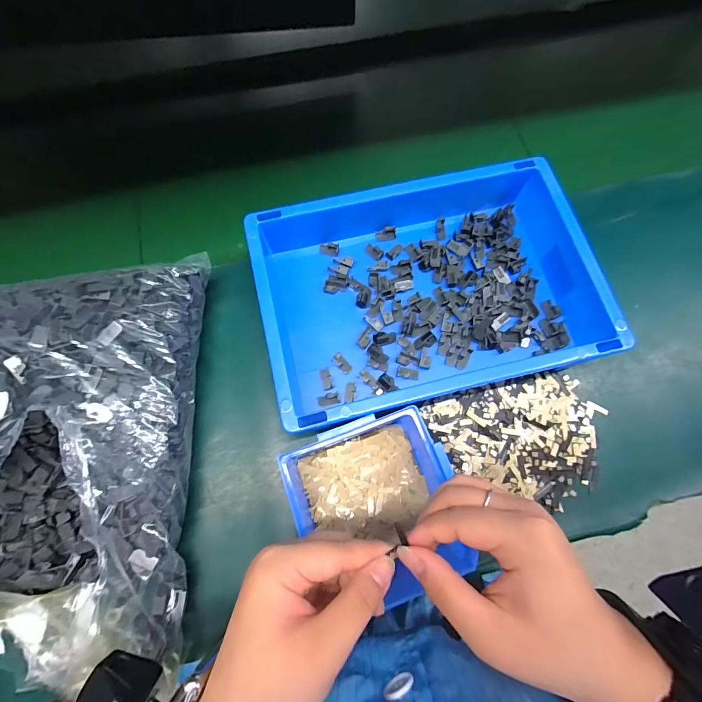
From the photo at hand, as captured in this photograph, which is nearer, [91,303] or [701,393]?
[91,303]

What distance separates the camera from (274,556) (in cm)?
19.2

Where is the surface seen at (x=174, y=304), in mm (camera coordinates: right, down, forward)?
(-165, -44, 330)

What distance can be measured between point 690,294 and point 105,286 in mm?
613

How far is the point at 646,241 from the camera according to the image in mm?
423

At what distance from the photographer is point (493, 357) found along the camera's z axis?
0.358 m

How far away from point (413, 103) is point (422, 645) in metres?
0.723

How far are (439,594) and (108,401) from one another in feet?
0.871

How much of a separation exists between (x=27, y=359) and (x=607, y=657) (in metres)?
0.406

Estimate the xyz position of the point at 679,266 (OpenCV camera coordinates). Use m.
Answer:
(0.387, -0.100, 0.417)

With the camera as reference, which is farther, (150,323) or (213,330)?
(213,330)

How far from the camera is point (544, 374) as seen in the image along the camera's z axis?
36.5cm

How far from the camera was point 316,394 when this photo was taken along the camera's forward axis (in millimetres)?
339

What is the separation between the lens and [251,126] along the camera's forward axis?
1.598 feet

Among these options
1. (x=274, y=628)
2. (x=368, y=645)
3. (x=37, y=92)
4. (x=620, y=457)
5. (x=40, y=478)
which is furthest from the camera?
(x=37, y=92)

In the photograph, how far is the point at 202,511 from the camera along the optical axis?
32.4 centimetres

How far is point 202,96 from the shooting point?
0.476 meters

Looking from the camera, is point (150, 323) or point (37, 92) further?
point (37, 92)

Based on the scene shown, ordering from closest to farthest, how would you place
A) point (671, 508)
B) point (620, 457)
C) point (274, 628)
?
1. point (274, 628)
2. point (620, 457)
3. point (671, 508)

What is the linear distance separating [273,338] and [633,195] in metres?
0.461

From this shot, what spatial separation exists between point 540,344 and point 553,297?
5.5cm

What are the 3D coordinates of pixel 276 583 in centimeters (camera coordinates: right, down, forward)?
(-3.9, 12.1, 18.3)

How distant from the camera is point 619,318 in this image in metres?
0.309
